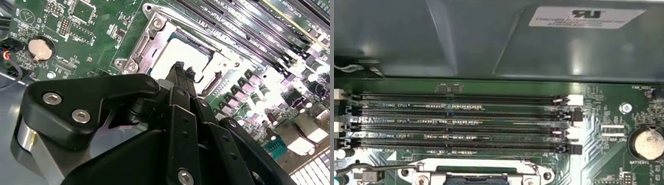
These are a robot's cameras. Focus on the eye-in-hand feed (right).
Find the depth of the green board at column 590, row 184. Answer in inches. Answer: 8 inches.
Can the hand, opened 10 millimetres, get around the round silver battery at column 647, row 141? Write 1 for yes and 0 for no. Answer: 0
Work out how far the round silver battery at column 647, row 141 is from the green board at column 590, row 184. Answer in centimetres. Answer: 5 centimetres.
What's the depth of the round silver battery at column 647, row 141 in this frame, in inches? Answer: 8 inches.
